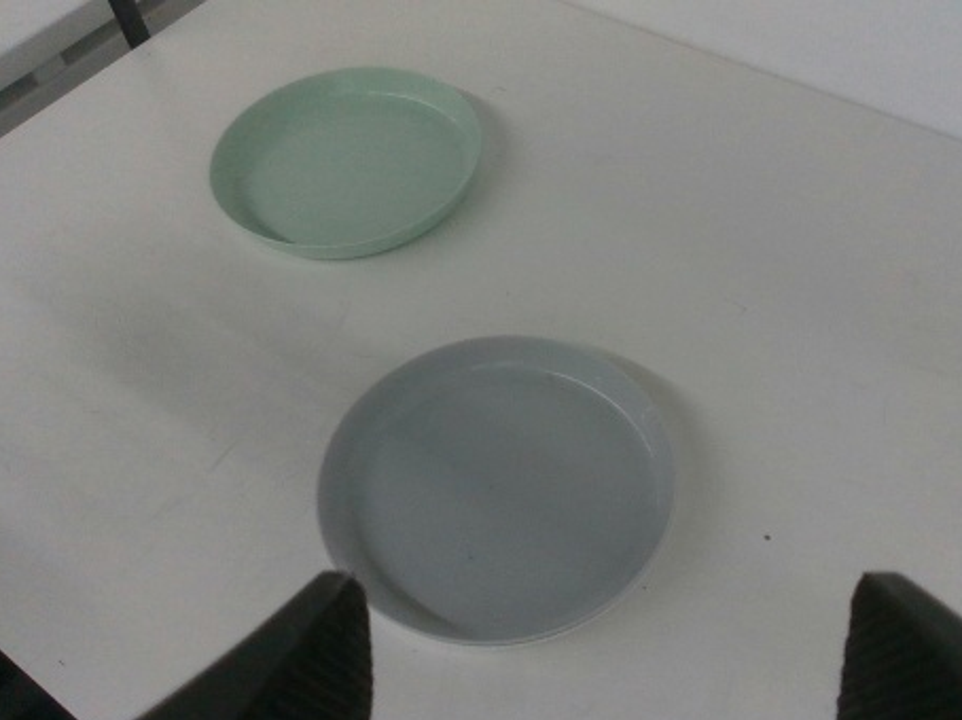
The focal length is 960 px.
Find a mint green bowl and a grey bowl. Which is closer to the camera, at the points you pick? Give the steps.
Mint green bowl: pixel (348, 162), depth ~ 66.9 cm
Grey bowl: pixel (499, 486), depth ~ 50.4 cm
Compare the depths: 50.4 < 66.9
Answer: grey bowl
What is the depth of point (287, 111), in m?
0.698
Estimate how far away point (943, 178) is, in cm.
61.7
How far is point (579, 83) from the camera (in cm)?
70.6
